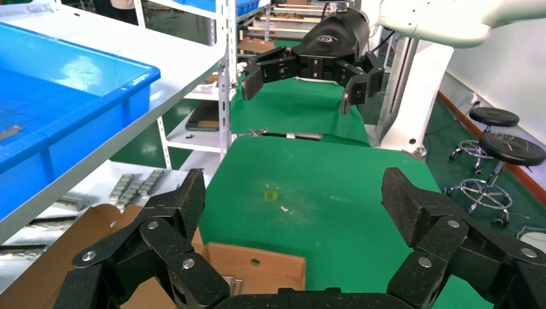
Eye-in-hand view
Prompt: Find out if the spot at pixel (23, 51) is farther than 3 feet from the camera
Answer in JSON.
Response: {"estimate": false}

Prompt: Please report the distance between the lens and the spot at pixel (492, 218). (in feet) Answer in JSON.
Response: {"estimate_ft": 5.9}

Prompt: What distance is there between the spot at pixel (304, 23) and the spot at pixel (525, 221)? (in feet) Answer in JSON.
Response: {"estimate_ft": 7.8}

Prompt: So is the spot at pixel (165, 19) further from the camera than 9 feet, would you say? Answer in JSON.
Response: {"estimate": true}

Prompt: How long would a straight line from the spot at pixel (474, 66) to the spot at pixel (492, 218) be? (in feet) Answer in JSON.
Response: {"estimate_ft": 5.8}

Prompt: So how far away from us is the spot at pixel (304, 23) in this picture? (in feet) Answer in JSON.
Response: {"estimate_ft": 8.9}

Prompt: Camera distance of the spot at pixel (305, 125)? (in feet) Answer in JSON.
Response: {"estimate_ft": 4.6}

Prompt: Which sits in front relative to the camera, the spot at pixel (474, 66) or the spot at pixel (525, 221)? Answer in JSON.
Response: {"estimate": "spot at pixel (525, 221)"}

